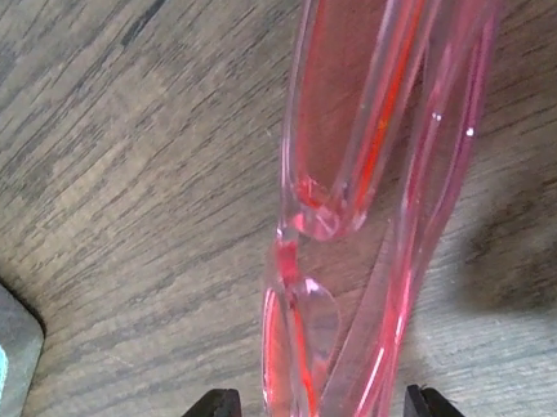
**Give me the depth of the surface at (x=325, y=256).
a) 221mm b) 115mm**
b

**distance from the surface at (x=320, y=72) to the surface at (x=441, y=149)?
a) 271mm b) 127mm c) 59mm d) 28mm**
d

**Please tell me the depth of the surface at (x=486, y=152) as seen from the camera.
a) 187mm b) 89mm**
b

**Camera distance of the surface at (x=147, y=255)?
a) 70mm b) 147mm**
b

